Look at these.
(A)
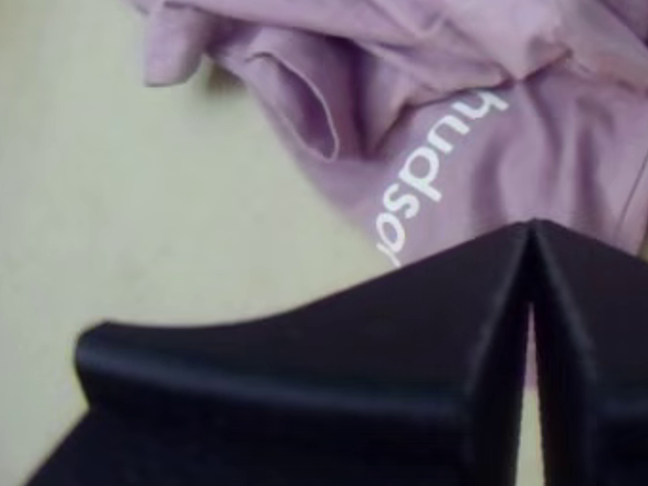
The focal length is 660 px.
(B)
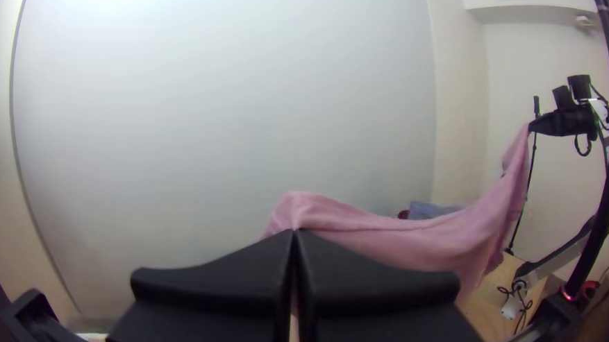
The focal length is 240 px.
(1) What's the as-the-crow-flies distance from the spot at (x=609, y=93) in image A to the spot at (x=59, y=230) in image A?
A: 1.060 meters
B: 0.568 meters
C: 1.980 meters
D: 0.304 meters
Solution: D
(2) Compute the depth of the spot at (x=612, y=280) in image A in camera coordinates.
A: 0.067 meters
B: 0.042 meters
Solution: A
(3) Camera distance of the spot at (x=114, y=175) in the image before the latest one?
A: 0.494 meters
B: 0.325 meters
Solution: B
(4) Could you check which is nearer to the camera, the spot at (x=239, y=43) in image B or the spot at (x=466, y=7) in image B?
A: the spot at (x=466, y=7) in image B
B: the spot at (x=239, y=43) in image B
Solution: B
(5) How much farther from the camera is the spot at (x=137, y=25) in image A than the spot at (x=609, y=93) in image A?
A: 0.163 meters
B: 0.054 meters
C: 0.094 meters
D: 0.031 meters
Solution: A
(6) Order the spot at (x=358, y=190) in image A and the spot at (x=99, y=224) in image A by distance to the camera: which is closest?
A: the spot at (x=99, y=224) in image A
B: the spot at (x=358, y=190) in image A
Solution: B
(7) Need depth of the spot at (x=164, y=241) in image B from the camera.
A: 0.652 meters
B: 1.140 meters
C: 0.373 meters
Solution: A
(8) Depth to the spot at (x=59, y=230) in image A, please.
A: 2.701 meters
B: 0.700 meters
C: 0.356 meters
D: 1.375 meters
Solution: C
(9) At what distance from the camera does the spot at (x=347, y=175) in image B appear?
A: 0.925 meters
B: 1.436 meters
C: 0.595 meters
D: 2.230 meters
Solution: A
